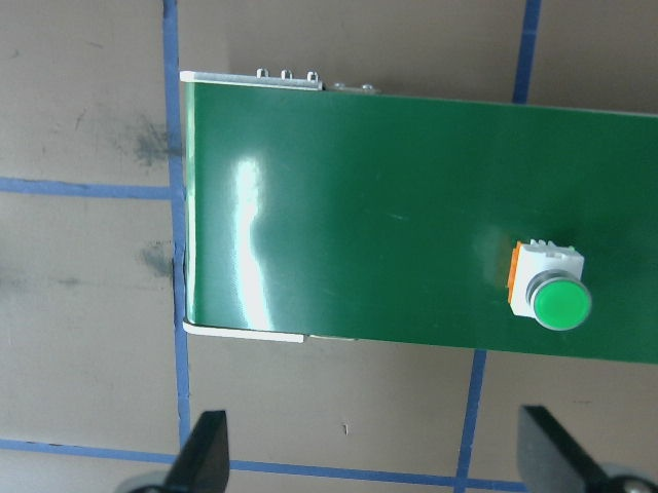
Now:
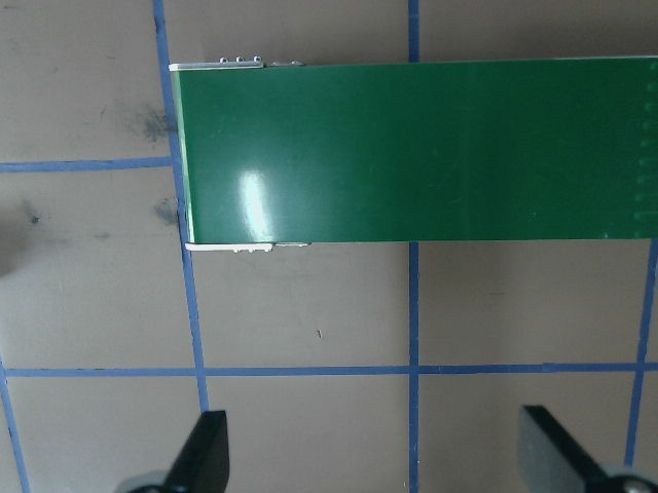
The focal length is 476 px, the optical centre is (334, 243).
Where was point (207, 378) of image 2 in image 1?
hidden
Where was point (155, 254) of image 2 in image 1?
[139, 311]
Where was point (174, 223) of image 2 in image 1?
[167, 274]
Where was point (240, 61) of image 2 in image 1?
[286, 77]
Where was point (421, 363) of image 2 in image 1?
[470, 475]
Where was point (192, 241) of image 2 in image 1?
[192, 322]
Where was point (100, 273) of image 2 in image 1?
[62, 328]
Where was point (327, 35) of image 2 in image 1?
[404, 45]
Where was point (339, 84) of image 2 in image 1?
[430, 126]
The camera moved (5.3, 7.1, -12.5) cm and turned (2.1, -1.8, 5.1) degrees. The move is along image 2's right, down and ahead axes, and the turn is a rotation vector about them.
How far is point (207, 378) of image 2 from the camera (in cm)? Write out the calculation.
In image 1: hidden, so can't triangulate
Estimated depth ≈ 54.1 cm
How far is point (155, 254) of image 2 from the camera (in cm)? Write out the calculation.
In image 1: (139, 311)
Lens distortion: small
With the camera's turn undone = (139, 311) rotated by (-2.1, 1.8, -5.1) degrees = (163, 344)
Parallax in y = 344 − 254 = 90 px
Pixels from centre = 344 − 243 = 101 px
Depth = (focal length × move down − pixels from centre × move ahead) / parallax = (476 × 7.1 − 101 × (-12.5)) / 90 = (3379.6 − (-1262.5)) / 90 = 4642.1 / 90 = 51.6 cm
